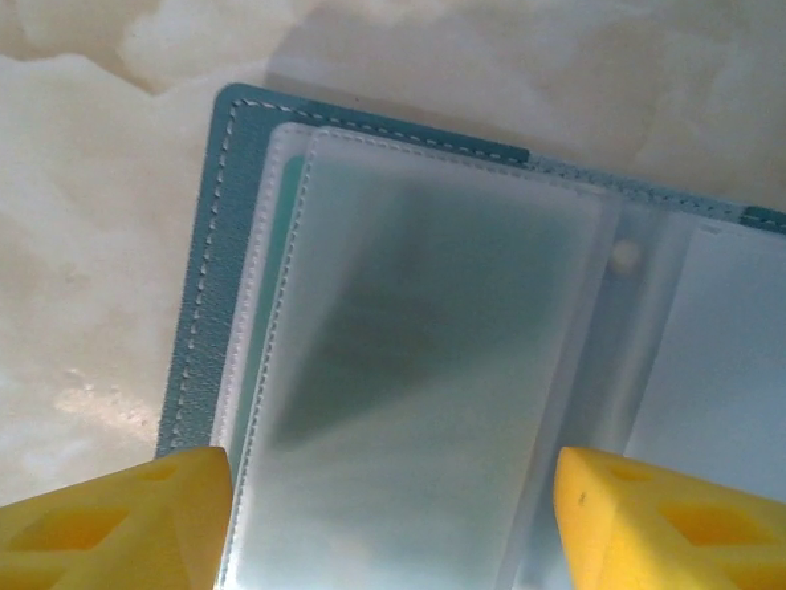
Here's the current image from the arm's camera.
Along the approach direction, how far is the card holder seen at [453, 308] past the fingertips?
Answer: 1.7 cm.
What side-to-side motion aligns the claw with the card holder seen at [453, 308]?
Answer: From here, 1.1 cm right.
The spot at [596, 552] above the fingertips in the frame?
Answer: No.
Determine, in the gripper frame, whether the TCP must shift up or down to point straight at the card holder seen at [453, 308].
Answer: Shift up.
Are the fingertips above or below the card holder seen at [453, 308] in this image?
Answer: In the image, the fingertips are below the card holder seen at [453, 308].
